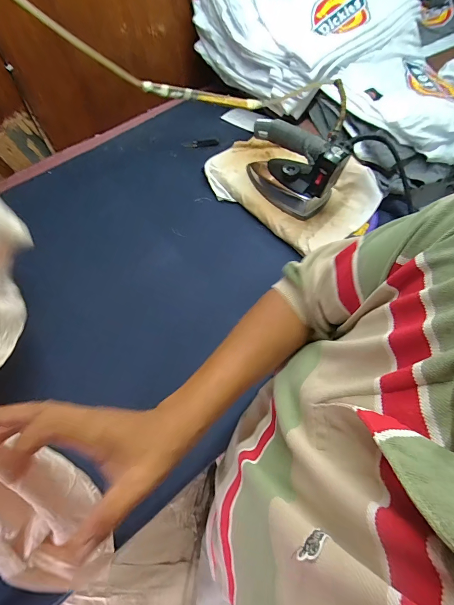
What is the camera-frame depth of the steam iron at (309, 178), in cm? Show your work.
Edge pixels: (254, 127), (346, 165)
Actual size across the view: about 19.9 cm
Size in pixels = sqrt((346 - 254)^2 + (165 - 127)^2) = 100 px
Focal length: about 310 px
Distance from the camera = focal length * actual size / size in pixels = 310 * 19.9 / 100 = 61.7 cm
